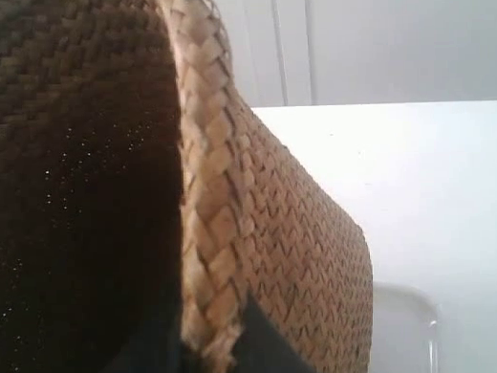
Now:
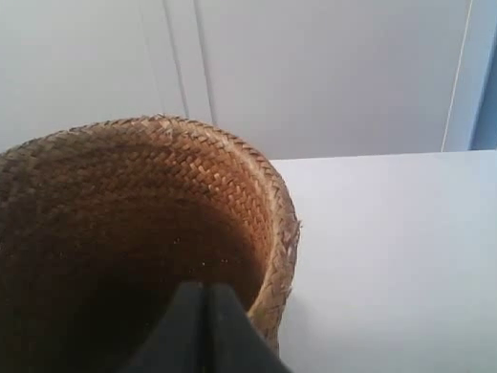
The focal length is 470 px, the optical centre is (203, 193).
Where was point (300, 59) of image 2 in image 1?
out of view
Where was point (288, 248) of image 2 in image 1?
moved
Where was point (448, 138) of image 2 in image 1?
out of view
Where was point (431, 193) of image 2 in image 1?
out of view
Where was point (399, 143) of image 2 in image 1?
out of view
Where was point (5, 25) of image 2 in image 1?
out of view
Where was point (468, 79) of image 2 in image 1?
out of view
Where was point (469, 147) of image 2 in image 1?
out of view
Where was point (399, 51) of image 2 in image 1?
out of view
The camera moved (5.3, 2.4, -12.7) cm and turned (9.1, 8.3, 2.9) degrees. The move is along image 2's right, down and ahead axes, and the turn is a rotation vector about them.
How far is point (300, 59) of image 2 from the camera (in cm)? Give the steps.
Same point in image 1: out of view, so can't triangulate
Depth ≈ 106.0 cm
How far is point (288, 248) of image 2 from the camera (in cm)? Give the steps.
Same point in image 1: it moved, so can't triangulate
Depth ≈ 22.6 cm
